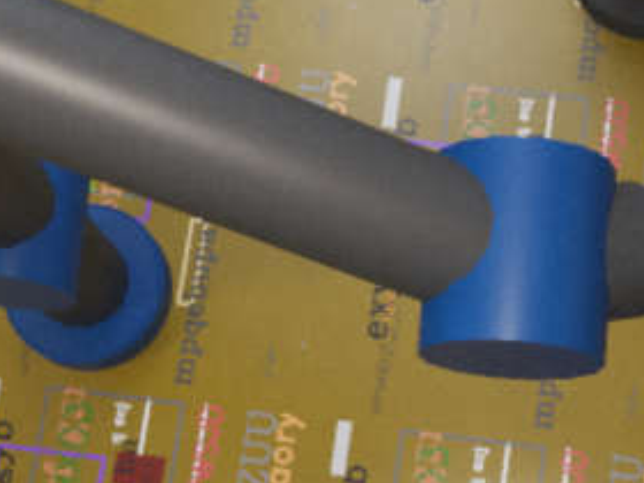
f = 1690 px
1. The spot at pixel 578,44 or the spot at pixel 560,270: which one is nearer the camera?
spot at pixel 560,270
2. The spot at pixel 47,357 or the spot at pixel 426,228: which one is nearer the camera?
spot at pixel 426,228
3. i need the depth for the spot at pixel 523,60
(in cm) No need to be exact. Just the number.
127
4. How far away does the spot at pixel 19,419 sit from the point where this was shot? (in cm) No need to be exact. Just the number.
124
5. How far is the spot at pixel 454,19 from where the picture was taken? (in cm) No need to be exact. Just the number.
128
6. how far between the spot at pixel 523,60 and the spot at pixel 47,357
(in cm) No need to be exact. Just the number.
41
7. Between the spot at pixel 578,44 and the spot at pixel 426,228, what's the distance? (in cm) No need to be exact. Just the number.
52
